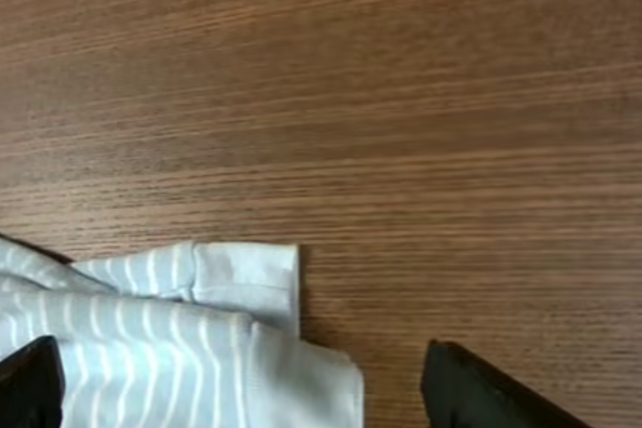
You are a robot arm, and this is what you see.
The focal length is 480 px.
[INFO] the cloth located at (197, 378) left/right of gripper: left
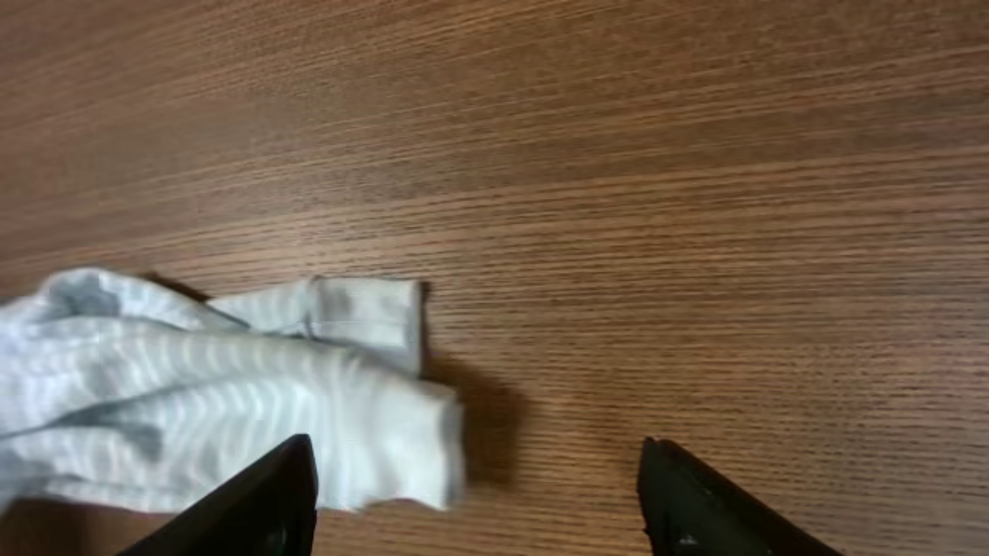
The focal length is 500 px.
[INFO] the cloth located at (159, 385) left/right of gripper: left
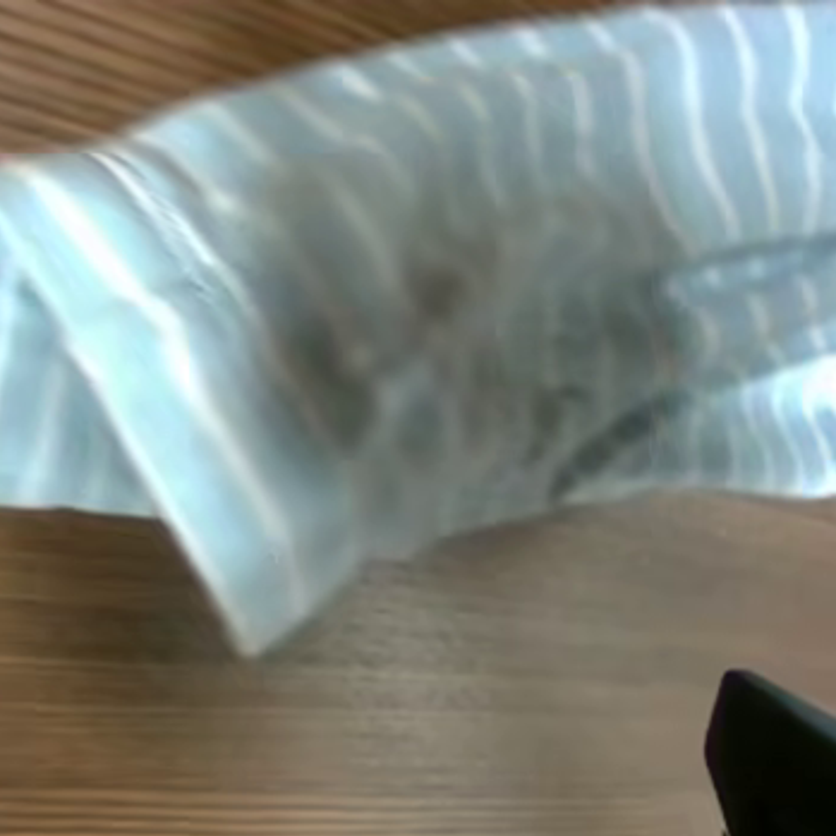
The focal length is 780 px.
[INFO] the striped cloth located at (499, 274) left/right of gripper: right
